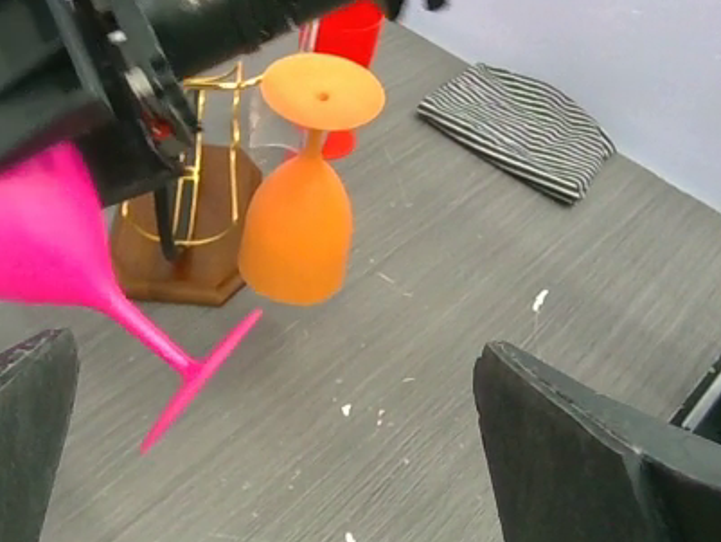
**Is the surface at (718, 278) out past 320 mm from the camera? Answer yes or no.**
Yes

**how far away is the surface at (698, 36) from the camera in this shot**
~823 mm

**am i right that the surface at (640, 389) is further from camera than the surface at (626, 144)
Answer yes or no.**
No

